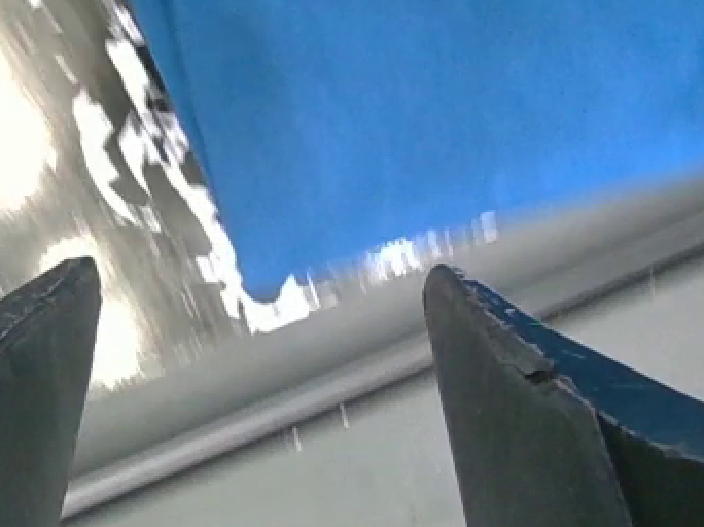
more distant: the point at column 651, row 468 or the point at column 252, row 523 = point at column 252, row 523
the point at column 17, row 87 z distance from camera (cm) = 20.9
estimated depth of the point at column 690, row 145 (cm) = 26.1
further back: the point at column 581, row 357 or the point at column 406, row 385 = point at column 406, row 385
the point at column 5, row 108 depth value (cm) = 21.0
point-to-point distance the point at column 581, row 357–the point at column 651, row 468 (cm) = 3.6
